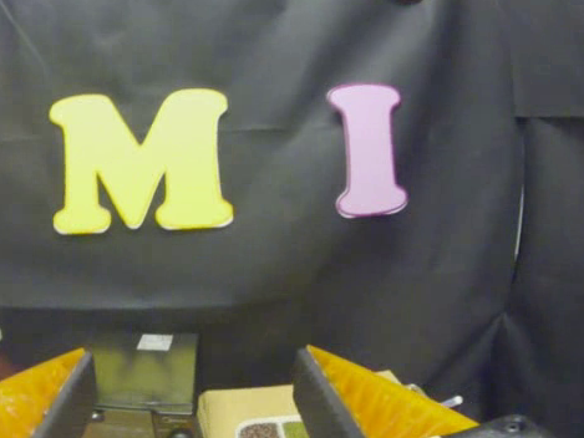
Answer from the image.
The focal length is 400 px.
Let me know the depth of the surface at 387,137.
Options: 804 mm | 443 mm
804 mm
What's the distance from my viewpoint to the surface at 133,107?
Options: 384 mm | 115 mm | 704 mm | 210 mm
704 mm
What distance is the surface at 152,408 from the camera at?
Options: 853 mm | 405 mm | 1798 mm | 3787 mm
405 mm
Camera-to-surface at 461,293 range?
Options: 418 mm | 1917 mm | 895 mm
895 mm
